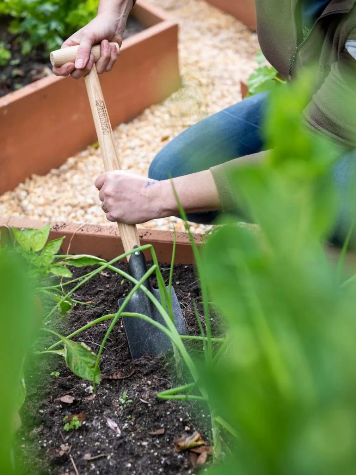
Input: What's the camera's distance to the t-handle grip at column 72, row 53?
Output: around 146.7 centimeters
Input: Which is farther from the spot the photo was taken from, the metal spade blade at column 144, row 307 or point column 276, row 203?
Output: the metal spade blade at column 144, row 307
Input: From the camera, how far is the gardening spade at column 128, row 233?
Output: around 139.7 centimeters
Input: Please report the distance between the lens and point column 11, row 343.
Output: around 74.7 centimeters
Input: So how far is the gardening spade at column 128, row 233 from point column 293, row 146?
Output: around 71.0 centimeters
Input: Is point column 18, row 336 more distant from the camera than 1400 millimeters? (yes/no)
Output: no
